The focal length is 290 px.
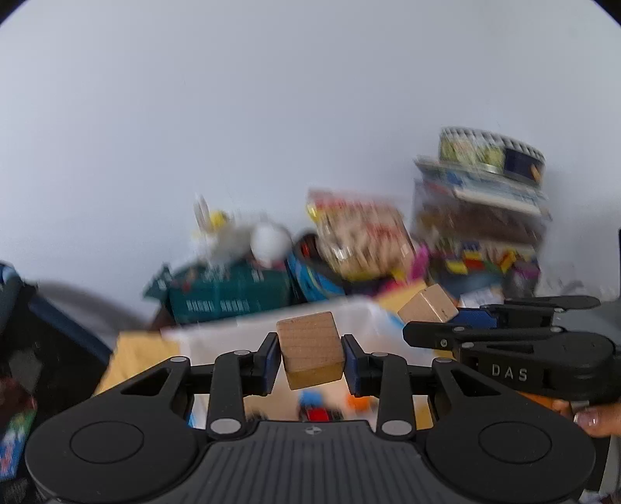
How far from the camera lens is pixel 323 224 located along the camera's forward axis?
2.209 ft

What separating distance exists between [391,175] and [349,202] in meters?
0.152

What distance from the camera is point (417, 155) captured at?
0.698 meters

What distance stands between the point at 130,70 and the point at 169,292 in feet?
1.917

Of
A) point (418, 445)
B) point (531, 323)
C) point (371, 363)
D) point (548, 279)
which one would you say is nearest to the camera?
point (418, 445)

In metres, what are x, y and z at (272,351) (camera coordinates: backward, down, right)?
(-0.122, 0.031, -0.015)

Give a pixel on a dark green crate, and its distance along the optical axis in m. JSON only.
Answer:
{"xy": [229, 291], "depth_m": 0.583}

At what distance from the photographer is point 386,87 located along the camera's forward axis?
1.986 ft

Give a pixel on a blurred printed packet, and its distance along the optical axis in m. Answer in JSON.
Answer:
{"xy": [360, 236], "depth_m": 0.614}

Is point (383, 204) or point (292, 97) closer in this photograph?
point (292, 97)

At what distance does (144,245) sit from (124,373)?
44.0 cm

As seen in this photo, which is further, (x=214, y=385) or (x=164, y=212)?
(x=164, y=212)

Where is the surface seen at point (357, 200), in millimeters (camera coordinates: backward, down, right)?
(-707, -197, 123)

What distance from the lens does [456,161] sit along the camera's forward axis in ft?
1.623

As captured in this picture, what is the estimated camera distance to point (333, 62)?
1.854 ft

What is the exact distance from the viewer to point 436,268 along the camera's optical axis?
2.345 feet

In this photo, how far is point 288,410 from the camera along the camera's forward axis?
0.390 meters

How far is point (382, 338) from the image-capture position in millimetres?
395

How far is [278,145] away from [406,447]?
2.304ft
